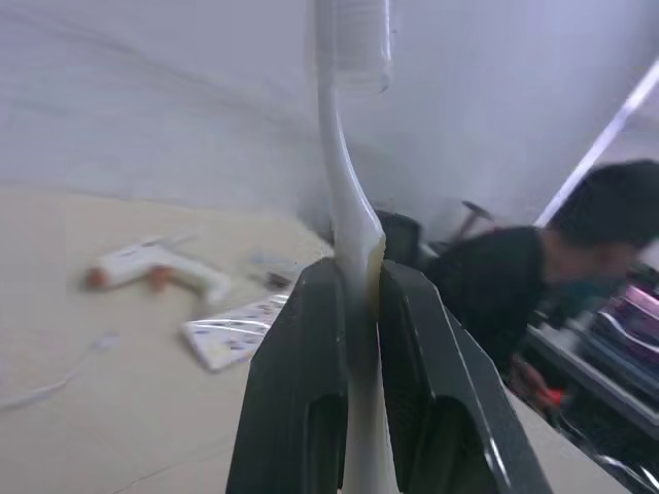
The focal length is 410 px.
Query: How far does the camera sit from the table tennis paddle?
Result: Can't see any table tennis paddle
